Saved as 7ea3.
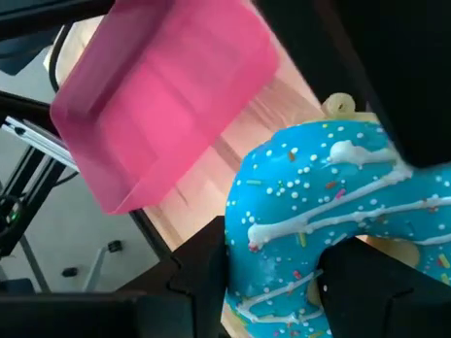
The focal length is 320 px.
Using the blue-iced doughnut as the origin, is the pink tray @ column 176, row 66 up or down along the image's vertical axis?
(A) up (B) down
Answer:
(A)
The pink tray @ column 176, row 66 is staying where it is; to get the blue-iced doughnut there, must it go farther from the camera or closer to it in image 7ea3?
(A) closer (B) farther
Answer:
(B)
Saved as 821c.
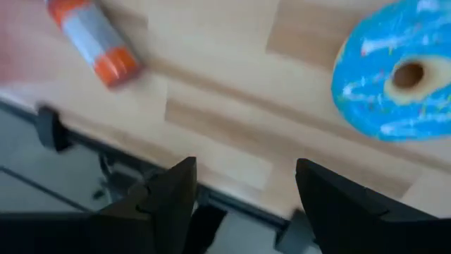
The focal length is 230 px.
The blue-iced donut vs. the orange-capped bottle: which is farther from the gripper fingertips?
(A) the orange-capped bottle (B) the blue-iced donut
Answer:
(A)
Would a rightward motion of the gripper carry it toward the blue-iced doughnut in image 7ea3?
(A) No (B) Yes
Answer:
(B)
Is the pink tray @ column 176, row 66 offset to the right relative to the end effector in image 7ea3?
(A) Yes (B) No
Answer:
(B)
